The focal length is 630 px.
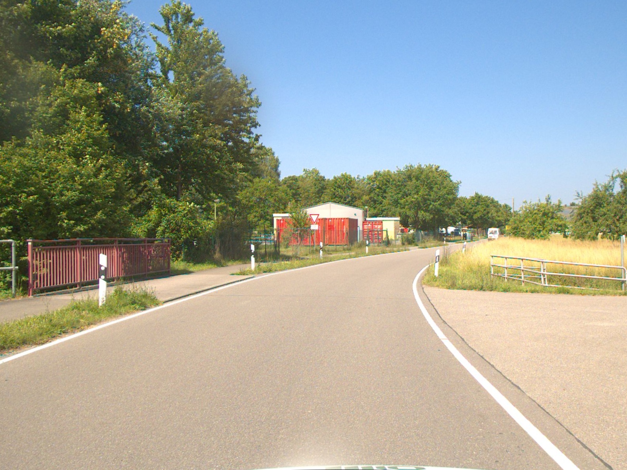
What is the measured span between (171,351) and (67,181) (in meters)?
11.1

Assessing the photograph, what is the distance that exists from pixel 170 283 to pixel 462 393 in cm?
1370

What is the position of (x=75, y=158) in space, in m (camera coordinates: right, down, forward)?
(-7.07, -2.17, 19.18)

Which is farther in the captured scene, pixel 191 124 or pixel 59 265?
pixel 191 124

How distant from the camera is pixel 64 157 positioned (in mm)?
18302

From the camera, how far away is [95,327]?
1042 cm

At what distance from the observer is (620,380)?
678 cm

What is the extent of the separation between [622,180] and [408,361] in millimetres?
64338

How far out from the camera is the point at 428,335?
987 centimetres

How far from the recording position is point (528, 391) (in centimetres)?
628

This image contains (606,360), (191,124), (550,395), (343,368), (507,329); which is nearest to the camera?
(550,395)

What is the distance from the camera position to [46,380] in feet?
22.0

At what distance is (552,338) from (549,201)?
62153mm

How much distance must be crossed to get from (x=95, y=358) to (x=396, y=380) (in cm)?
370

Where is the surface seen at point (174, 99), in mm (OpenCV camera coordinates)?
(-6701, -6242, 30822)

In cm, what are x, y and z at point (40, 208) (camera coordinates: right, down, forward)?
(-728, -66, 1725)

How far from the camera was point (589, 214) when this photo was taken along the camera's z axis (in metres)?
64.7

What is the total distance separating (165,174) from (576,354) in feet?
88.8

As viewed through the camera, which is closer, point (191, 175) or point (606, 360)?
point (606, 360)

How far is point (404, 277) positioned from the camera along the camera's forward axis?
80.8 feet

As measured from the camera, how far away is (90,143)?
19.5 metres

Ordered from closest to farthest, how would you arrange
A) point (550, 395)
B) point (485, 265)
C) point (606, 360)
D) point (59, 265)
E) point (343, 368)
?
1. point (550, 395)
2. point (343, 368)
3. point (606, 360)
4. point (59, 265)
5. point (485, 265)

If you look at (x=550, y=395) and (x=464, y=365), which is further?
(x=464, y=365)
